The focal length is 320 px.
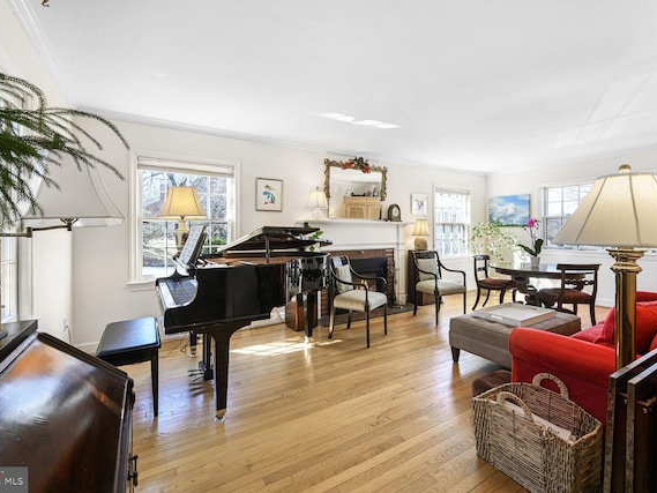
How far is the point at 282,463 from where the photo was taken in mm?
1681

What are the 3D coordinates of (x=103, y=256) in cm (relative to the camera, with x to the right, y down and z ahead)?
(-237, 11, 323)

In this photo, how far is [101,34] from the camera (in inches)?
77.2

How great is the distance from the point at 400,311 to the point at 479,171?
3.58 meters

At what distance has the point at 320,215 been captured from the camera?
443 centimetres

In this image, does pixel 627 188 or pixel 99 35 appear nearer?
pixel 627 188

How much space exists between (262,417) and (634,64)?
12.1 ft

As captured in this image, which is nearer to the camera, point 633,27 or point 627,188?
point 627,188

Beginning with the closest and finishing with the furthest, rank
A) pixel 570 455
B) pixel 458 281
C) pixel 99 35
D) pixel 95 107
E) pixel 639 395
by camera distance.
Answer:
pixel 639 395 → pixel 570 455 → pixel 99 35 → pixel 95 107 → pixel 458 281

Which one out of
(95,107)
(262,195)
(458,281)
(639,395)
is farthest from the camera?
(458,281)

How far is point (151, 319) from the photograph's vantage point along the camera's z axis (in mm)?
2416

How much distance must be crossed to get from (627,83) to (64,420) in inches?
162

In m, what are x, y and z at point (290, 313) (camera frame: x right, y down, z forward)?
(-0.50, 0.87, 4.09)

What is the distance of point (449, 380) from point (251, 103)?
307cm

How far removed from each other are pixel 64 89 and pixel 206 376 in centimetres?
275

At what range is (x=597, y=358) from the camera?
152 cm

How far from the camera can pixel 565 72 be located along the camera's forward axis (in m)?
2.54

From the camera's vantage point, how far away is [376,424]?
6.64 ft

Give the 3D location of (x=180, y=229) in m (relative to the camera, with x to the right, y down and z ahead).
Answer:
(-1.54, -0.18, 3.23)

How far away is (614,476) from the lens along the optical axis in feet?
4.06

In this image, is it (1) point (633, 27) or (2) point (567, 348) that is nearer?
(2) point (567, 348)

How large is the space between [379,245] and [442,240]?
178cm

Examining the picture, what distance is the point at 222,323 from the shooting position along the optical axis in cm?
200
